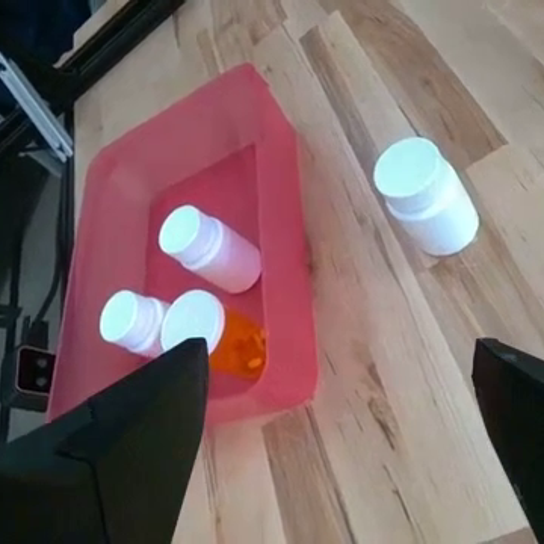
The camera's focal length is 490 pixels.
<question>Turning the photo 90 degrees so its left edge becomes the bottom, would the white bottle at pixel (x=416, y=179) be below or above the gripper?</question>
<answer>above</answer>
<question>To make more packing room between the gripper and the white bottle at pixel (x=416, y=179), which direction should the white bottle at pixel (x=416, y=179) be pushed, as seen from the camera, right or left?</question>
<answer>right</answer>
